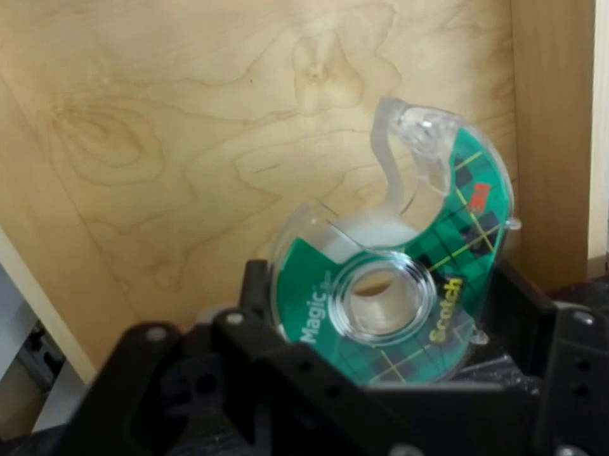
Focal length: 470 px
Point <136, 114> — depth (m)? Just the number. 0.304
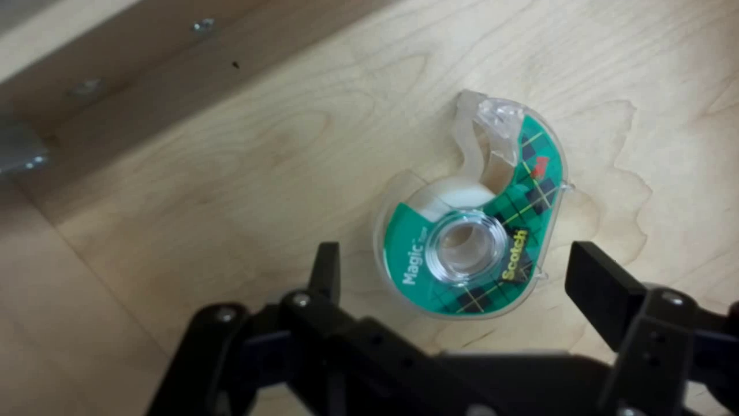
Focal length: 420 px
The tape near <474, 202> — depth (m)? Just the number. 0.176
